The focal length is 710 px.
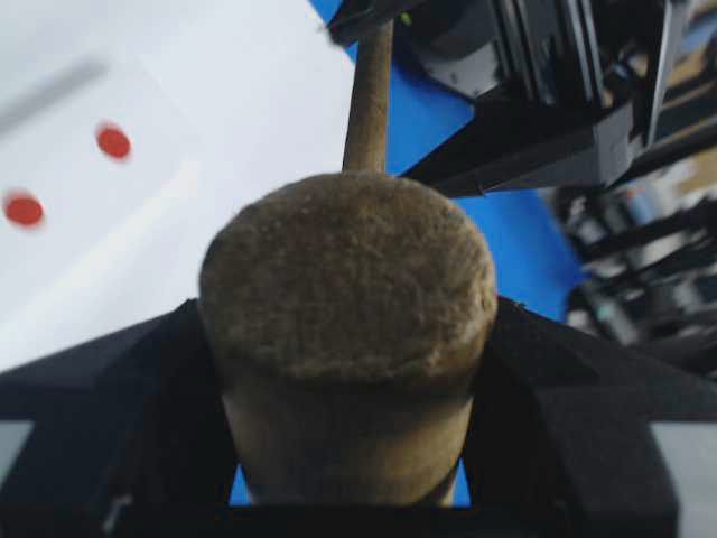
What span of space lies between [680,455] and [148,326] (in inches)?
3.39

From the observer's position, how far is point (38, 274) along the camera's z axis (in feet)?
0.956

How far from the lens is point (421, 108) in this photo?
24.88 inches

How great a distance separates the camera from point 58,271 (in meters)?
0.301

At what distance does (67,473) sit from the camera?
9.6cm

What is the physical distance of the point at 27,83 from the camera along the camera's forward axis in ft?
1.100

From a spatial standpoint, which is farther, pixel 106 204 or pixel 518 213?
pixel 518 213

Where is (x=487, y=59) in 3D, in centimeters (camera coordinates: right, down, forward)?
(14.4, -20.7, 72.0)

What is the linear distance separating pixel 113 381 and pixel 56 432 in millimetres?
17

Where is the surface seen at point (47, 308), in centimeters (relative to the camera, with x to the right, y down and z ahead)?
(-12.8, 1.9, 30.6)

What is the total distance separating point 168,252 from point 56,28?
127 mm

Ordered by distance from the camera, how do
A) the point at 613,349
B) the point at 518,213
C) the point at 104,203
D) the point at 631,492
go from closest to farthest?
the point at 631,492 < the point at 613,349 < the point at 104,203 < the point at 518,213

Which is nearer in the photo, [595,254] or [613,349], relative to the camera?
[613,349]

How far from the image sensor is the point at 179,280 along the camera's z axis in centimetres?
36.6

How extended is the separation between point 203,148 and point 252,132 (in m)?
0.048

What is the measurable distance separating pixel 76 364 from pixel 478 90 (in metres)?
0.636

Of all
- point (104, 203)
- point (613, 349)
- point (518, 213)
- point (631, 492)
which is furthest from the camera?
point (518, 213)

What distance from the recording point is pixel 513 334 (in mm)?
116

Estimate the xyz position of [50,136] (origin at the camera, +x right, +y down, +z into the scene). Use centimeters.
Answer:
(-13.1, -5.7, 31.7)

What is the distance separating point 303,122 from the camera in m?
0.489

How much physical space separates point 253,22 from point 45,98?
0.610ft

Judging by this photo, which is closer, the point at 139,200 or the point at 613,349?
the point at 613,349

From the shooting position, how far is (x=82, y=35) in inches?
14.60
